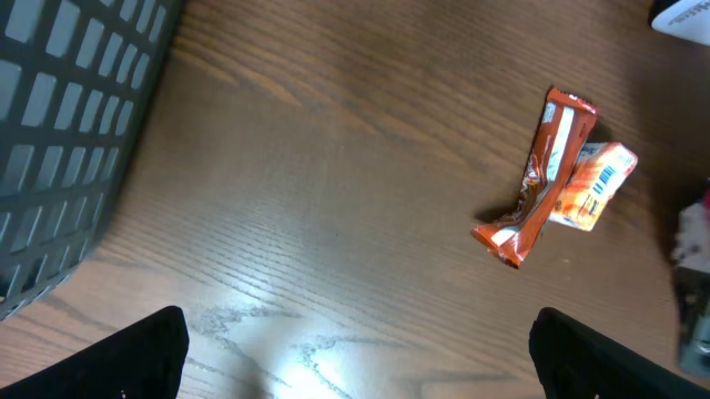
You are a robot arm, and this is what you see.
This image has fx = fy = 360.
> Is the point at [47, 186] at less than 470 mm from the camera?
Yes.
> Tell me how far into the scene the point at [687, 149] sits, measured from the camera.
356 mm.
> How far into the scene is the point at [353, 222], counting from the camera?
336 mm.
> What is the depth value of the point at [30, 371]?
325 mm.
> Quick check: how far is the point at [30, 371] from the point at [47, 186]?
240 mm.
